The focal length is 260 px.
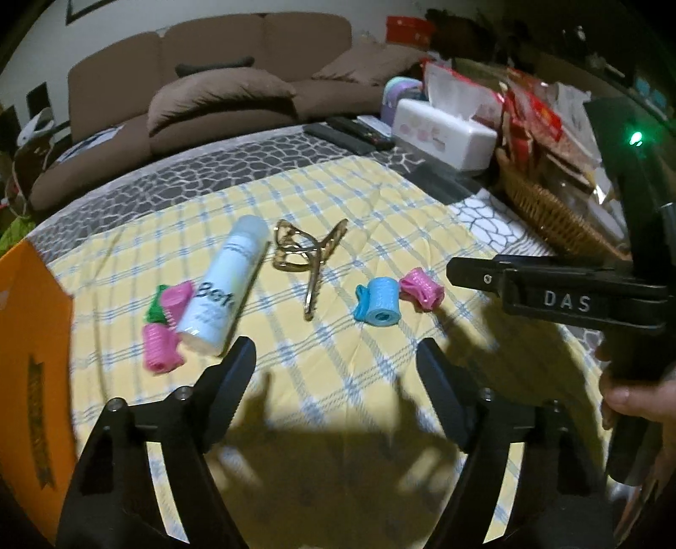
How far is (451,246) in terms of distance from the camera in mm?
245

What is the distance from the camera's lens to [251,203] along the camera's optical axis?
280 mm

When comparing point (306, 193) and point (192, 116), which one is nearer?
point (306, 193)

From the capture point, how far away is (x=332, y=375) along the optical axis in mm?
158

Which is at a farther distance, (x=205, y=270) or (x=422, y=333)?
(x=205, y=270)

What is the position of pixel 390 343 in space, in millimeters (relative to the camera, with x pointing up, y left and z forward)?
(-49, -37, 176)

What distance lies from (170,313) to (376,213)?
8.68 inches

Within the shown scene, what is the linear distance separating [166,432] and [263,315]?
13.5 centimetres

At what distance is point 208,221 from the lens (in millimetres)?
257

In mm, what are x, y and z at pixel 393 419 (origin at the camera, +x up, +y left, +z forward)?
(-90, -35, 139)

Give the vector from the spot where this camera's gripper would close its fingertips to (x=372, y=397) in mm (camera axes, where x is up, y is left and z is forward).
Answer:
(-43, -23, 19)

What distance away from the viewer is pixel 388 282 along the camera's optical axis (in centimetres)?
18.7

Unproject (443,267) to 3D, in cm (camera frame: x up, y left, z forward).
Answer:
(0.4, -9.9, 22.8)

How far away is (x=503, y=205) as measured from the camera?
0.322 meters

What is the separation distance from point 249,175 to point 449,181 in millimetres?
289

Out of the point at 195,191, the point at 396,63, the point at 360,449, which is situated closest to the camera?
the point at 360,449

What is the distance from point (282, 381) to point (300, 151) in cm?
36.4

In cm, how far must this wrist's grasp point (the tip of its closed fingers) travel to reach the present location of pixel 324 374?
4.1

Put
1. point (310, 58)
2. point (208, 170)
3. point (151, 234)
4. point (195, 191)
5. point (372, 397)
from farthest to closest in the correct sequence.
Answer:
point (310, 58)
point (208, 170)
point (195, 191)
point (151, 234)
point (372, 397)

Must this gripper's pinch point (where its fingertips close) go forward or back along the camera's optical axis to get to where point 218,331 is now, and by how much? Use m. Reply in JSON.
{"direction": "forward", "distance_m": 0.019}

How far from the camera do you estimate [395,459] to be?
0.122 meters

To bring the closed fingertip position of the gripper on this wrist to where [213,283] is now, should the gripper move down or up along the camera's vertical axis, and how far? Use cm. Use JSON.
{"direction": "up", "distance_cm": 2.7}

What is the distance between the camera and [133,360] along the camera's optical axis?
0.146 metres

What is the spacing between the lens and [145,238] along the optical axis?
23.5cm

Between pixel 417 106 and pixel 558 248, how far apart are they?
31.4 cm

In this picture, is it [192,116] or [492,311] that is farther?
[192,116]

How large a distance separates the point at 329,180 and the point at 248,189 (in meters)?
0.103
